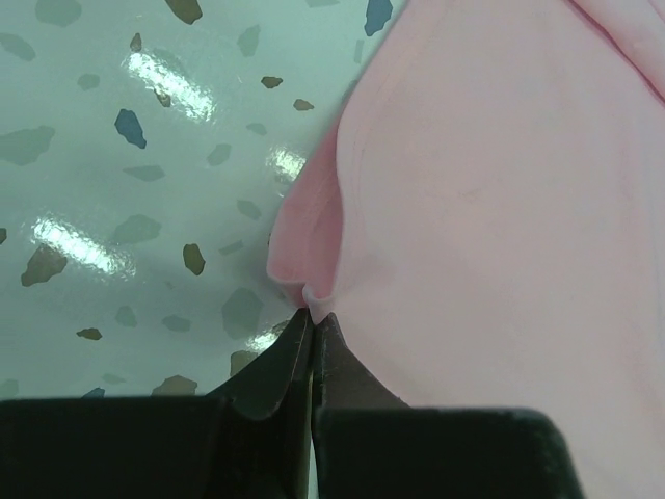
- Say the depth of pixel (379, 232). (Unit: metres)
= 0.198
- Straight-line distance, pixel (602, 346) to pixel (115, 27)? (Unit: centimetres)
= 30.8
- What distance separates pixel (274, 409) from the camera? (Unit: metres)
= 0.063
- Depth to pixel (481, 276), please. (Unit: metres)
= 0.220
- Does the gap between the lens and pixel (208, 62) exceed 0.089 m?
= yes
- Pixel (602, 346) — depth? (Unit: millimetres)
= 253
